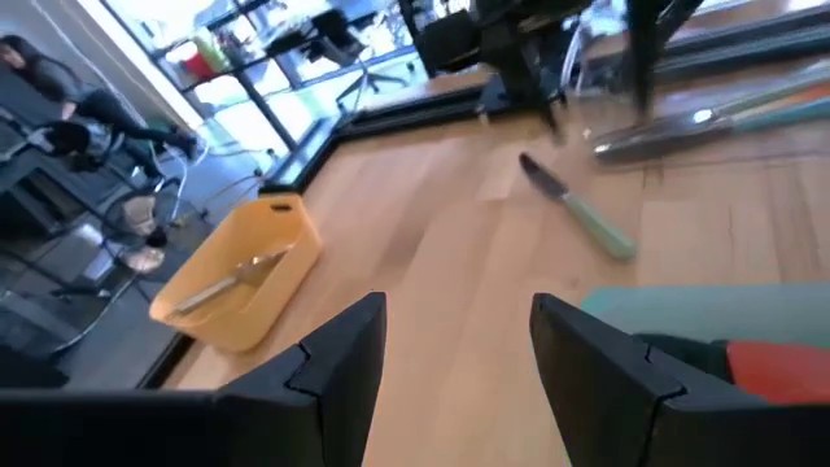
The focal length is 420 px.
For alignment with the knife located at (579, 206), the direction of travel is right.
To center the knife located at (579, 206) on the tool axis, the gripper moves 15.5 cm to the right and 6.3 cm down.
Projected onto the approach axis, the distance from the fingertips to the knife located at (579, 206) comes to 32.5 cm.
